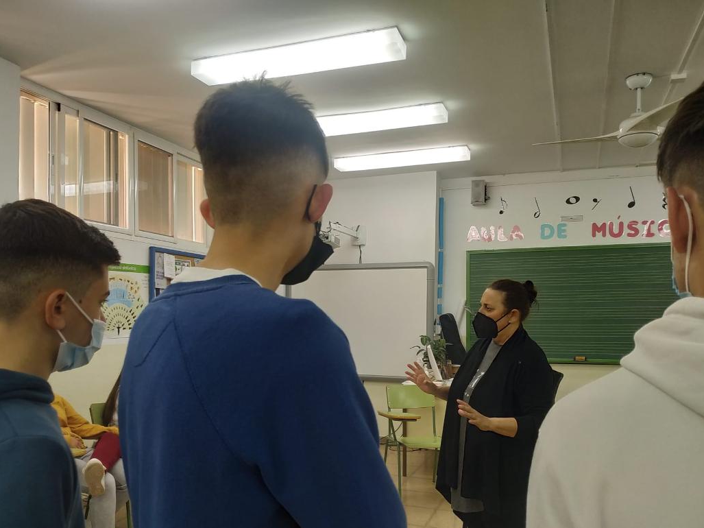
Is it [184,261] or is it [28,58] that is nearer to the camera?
[28,58]

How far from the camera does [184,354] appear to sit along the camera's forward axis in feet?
2.09

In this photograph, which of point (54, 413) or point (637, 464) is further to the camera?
point (54, 413)

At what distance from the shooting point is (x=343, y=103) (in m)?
4.36

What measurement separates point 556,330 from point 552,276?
58cm

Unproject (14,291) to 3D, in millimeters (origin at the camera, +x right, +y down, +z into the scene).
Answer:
(-627, 50, 1002)

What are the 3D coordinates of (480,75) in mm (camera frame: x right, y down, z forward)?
(884, -1303, 3883)

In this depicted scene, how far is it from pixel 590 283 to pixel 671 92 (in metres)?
2.29

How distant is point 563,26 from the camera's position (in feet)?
10.7

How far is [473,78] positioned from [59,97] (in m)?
3.10

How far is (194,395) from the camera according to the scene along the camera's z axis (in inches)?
24.5

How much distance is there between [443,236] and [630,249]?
1.94 m

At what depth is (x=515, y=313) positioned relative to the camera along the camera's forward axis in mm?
2612

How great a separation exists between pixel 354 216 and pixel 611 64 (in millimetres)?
3441

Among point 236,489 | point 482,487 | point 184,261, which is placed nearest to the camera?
point 236,489

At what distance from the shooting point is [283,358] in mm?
593

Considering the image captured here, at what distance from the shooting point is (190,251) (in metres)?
5.67

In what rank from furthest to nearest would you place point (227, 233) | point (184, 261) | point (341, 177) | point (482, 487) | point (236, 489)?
point (341, 177) → point (184, 261) → point (482, 487) → point (227, 233) → point (236, 489)

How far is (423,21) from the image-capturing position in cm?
318

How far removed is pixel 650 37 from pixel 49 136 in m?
4.14

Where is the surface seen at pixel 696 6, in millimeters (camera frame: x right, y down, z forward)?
(1835, -1373, 3044)

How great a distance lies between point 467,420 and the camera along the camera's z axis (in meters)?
2.52

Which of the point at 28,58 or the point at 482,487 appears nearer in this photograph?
the point at 482,487
